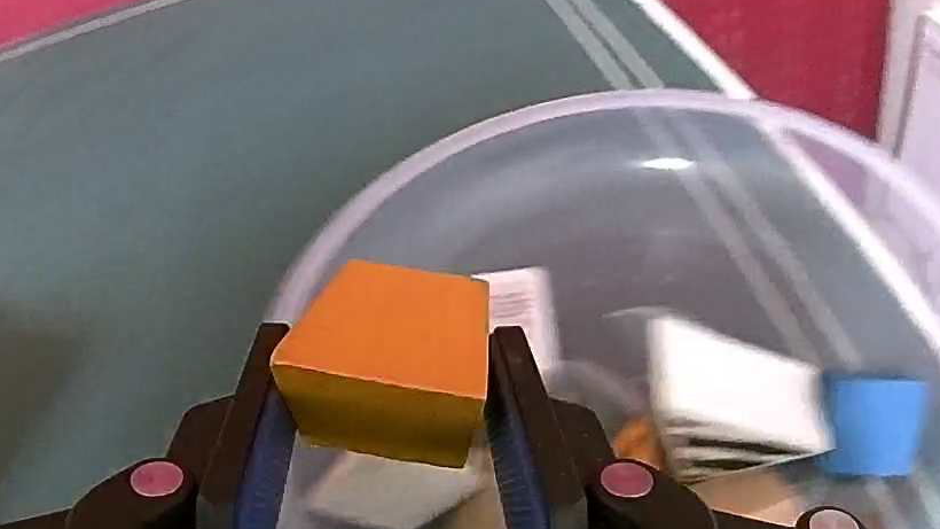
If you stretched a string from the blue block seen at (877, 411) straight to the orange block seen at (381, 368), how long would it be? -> 151 millimeters
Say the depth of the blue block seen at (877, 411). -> 154 millimeters
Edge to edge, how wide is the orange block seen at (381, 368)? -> 32 millimeters
